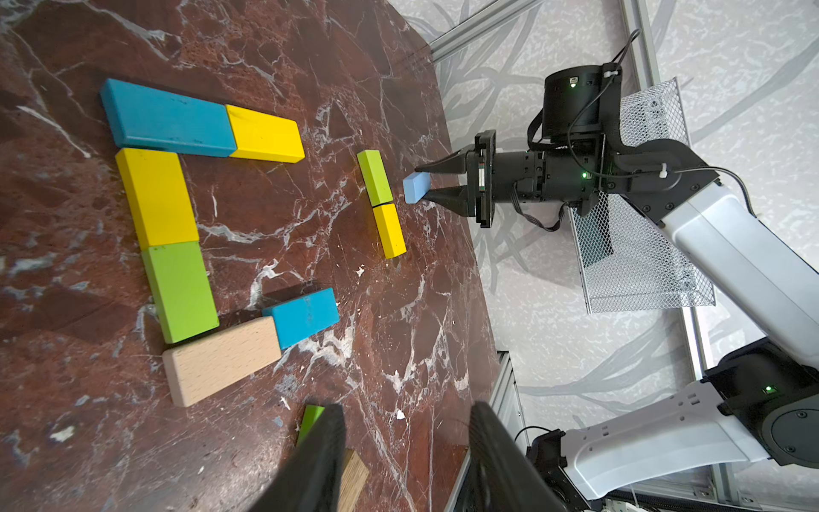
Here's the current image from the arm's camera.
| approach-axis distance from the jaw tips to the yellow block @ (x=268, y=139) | 17.5 centimetres |
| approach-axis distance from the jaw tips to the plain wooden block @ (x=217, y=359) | 6.1 centimetres |
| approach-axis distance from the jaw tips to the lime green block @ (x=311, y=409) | 8.6 centimetres |
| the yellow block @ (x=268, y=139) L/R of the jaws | left |
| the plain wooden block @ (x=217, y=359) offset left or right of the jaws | left 11.1 centimetres |
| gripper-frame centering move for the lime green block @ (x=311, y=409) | left 7.5 centimetres, down 11.4 centimetres |
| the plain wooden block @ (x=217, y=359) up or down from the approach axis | down |
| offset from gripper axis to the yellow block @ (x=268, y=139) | left 10.8 centimetres, up 6.2 centimetres |
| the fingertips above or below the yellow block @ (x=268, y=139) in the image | below |
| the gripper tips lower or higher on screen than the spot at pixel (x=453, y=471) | higher |
